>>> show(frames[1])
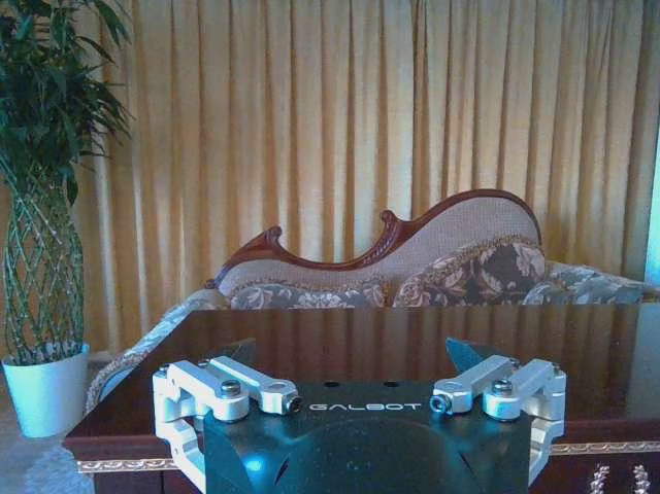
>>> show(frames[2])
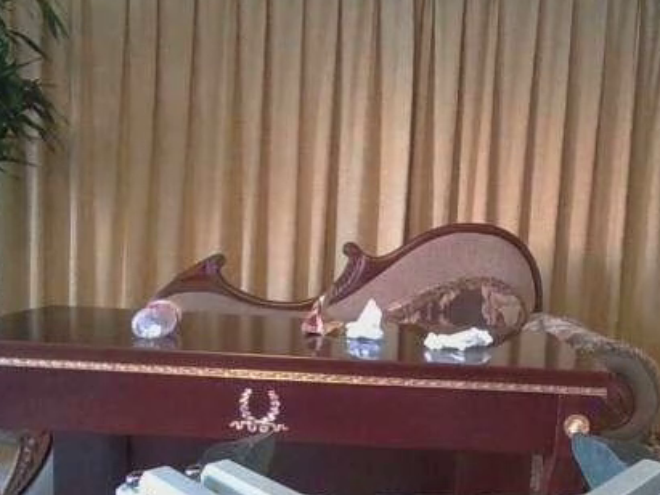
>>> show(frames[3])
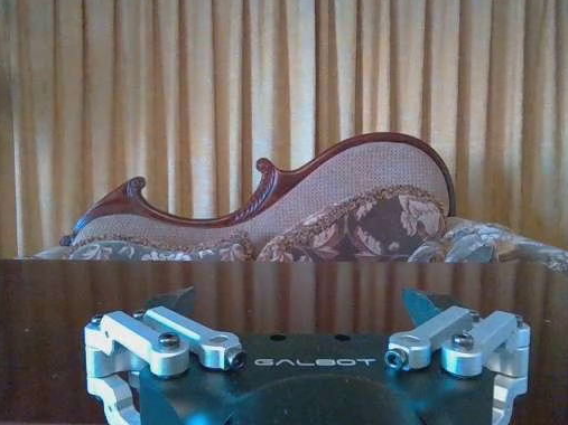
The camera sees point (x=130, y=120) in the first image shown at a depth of 2.36 m.
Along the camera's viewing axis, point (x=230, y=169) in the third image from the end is 2.44 m out.
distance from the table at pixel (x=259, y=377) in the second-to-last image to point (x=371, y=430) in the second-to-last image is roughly 0.21 m
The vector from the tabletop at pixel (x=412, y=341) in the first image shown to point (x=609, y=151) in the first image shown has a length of 2.72 m.
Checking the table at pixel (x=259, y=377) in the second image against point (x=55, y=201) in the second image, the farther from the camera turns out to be point (x=55, y=201) in the second image.
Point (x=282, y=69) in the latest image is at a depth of 2.35 m.
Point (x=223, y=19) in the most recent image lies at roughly 2.32 m from the camera.
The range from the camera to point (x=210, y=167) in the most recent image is 2.40 m.
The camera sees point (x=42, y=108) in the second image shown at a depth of 3.01 m.
